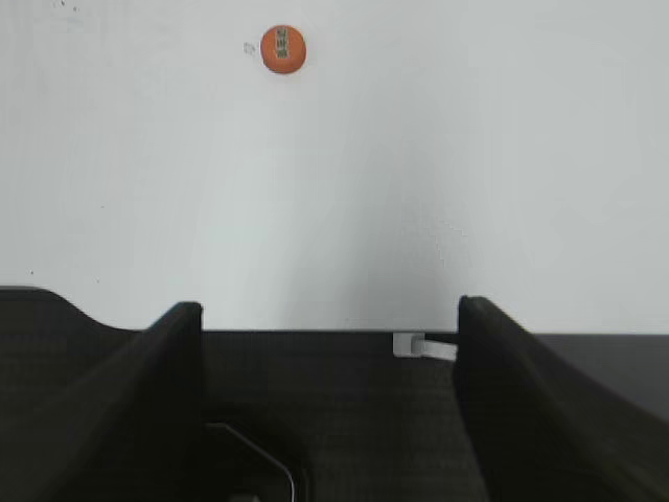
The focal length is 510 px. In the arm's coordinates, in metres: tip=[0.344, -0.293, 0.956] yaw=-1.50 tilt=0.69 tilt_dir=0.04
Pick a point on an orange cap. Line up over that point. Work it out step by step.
Orange cap: pixel (282, 46)
Going straight down, the gripper lands at: (314, 365)
Gap right in the picture ≈ -0.023 m
Gap up in the picture ≈ 0.194 m
Picture right, in the arm's axes = (cos(yaw), sin(yaw)) = (cos(-1.50), sin(-1.50)) = (0.071, -0.997)
Picture up, in the arm's axes = (-sin(yaw), cos(yaw)) = (0.997, 0.071)
Move = gap right * picture right + gap up * picture up = -0.023 * (0.071, -0.997) + 0.194 * (0.997, 0.071) = (0.192, 0.037) m
New position = tip + move = (0.344, -0.293) + (0.192, 0.037) = (0.536, -0.256) m
Distance to move = sqrt(0.192^2 + 0.037^2) = 0.196 m
Lined up already (within 0.02 m)? 0.196 >= 0.02, so no
